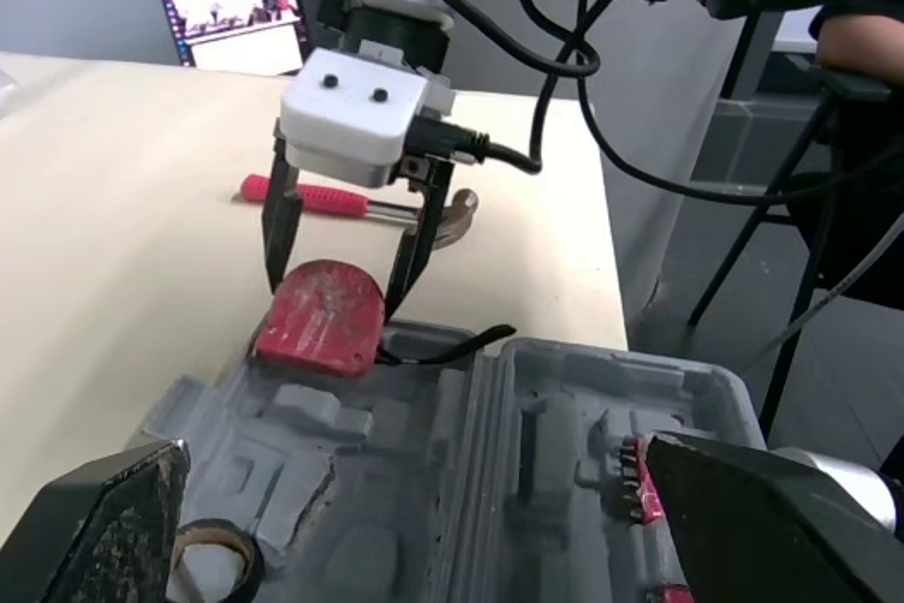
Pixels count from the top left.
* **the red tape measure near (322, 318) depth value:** 32.4cm
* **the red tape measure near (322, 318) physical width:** 5.5cm
